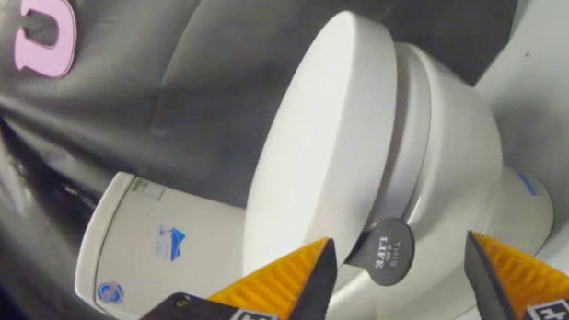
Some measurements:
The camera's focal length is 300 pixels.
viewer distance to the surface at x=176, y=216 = 52.5 centimeters
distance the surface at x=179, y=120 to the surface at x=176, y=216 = 32.9 centimeters
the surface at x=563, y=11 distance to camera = 36.7 centimeters
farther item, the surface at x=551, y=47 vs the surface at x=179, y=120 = the surface at x=179, y=120
